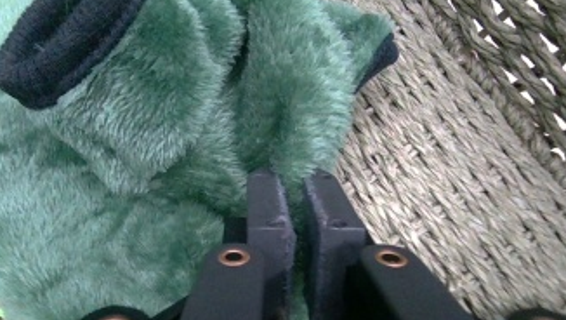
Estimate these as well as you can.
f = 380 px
* **measured depth of the spot at (438, 221):** 14.7 cm.
* **measured depth of the garment seen at (148, 129):** 12.3 cm.
* **measured depth of the spot at (431, 66):** 16.0 cm.
* **measured depth of the spot at (488, 235):** 14.8 cm.
* **measured depth of the spot at (422, 211):** 14.7 cm.
* **measured depth of the spot at (462, 44):** 16.2 cm.
* **camera range to the spot at (511, 223):** 15.0 cm.
* **distance camera to the spot at (540, 106):** 14.6 cm.
